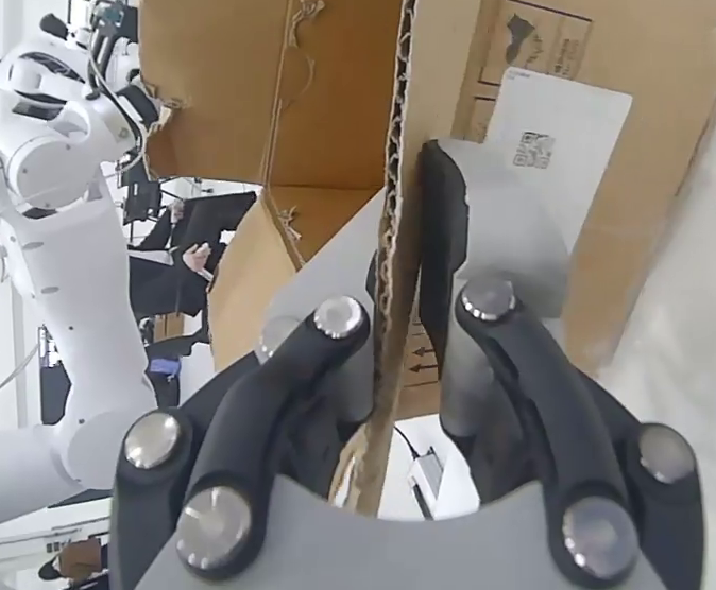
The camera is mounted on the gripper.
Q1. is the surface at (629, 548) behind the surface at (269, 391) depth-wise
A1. no

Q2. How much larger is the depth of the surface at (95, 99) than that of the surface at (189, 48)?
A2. 163 millimetres

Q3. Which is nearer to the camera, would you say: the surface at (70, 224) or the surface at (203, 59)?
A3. the surface at (203, 59)

